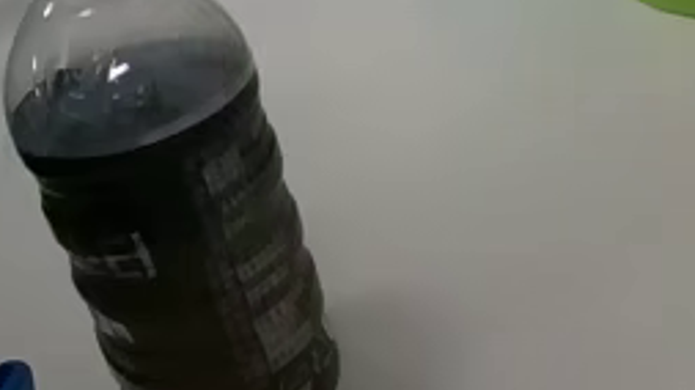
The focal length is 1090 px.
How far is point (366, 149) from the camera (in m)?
0.491
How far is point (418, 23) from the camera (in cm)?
60.3
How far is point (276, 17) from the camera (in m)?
0.646
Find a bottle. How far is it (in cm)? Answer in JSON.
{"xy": [141, 127], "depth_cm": 27.6}
